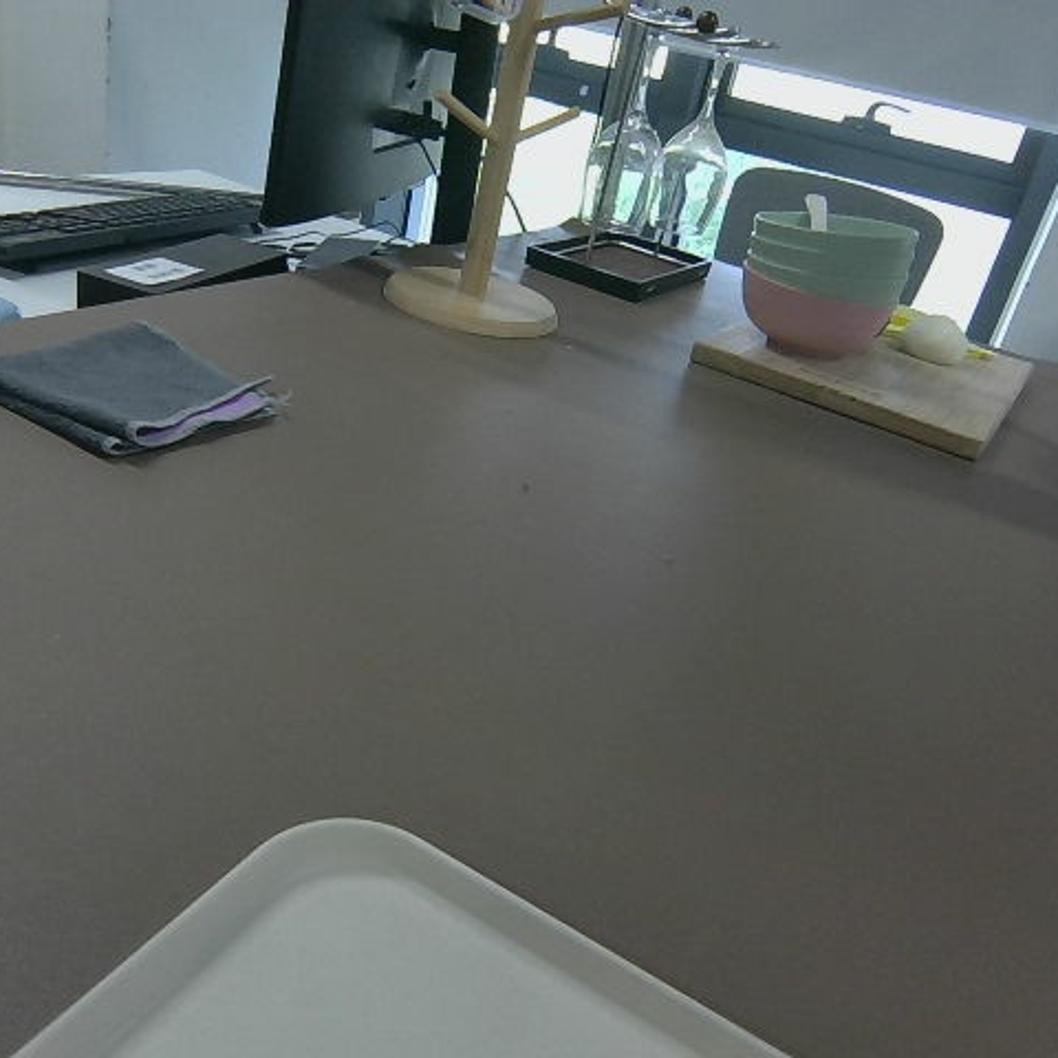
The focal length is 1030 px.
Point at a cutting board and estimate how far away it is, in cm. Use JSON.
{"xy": [951, 408], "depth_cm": 81.6}
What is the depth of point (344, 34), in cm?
86.5
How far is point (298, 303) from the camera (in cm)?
79.5
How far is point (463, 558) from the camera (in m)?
0.494
